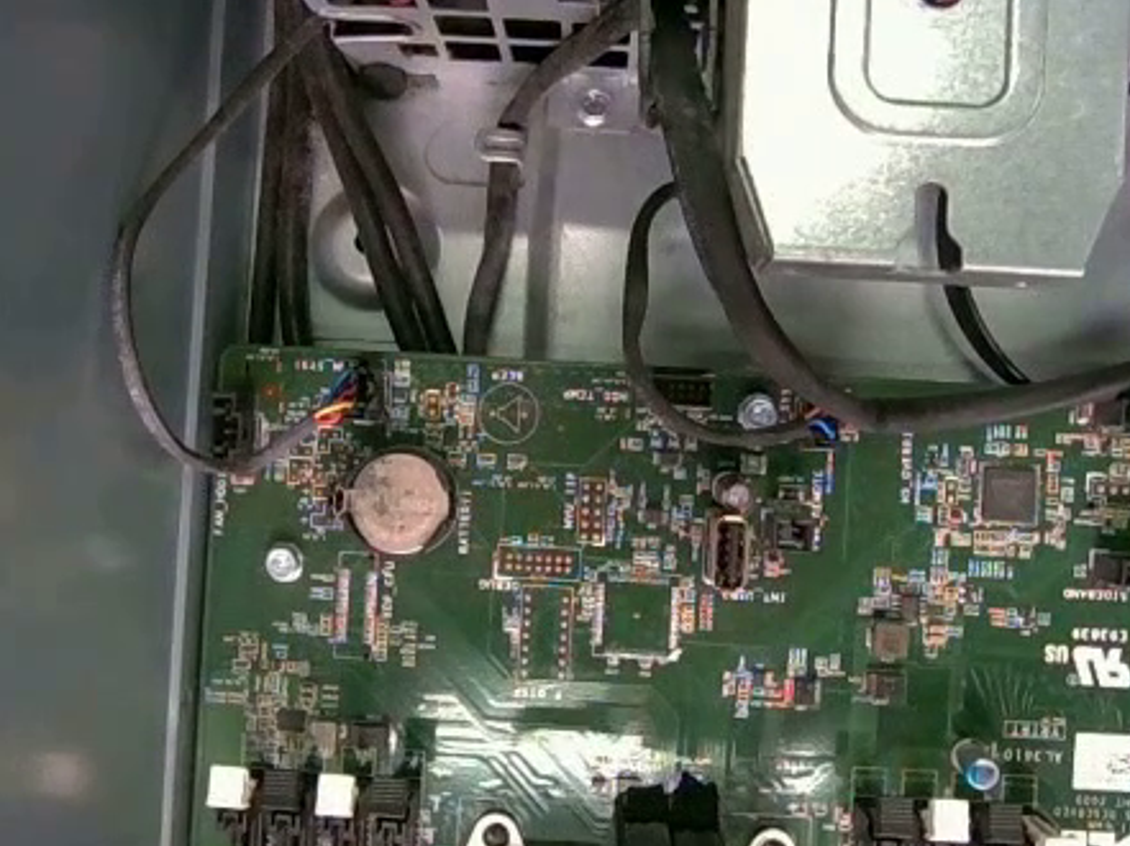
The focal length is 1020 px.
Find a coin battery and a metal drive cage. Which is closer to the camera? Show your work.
Coin battery: pixel (398, 501), depth: about 20.0 cm
Metal drive cage: pixel (898, 24), depth: about 12.5 cm
Comparison: 12.5 < 20.0
Closer: metal drive cage
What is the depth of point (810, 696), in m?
0.204
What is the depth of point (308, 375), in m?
0.208
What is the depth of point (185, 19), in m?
0.189
